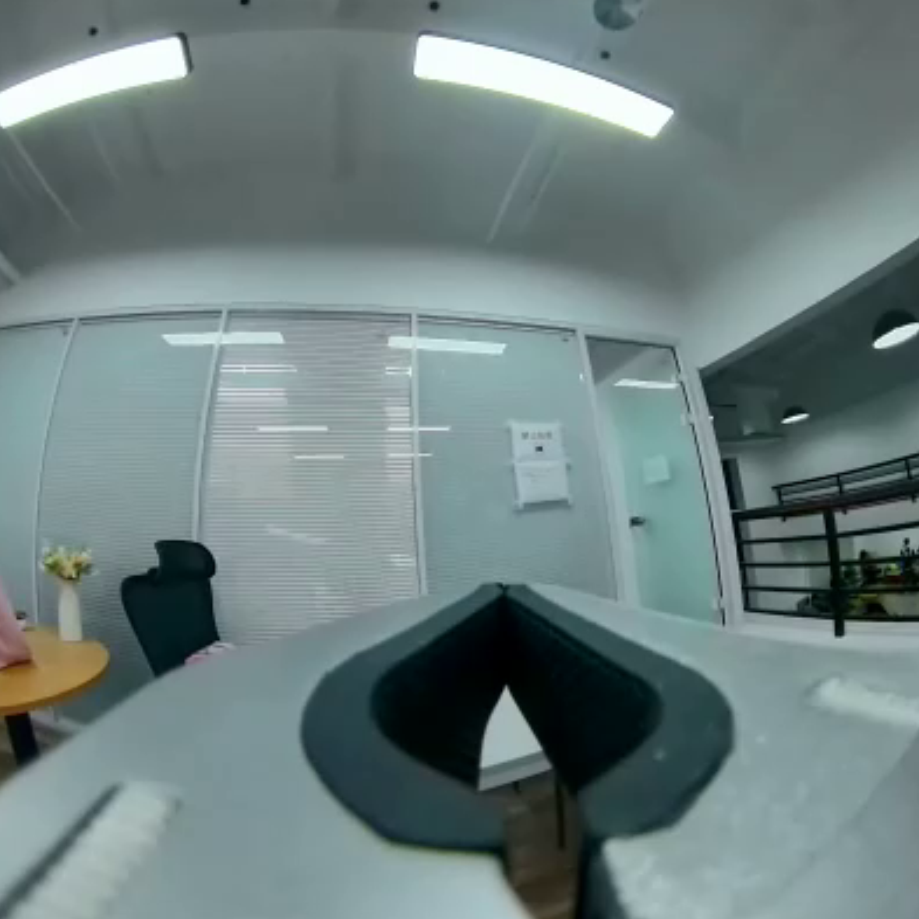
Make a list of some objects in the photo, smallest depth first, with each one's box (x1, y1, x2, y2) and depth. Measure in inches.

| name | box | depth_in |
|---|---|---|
| white paper sign | [514, 461, 571, 507] | 74.1 |
| white paper sign | [510, 421, 566, 463] | 76.6 |

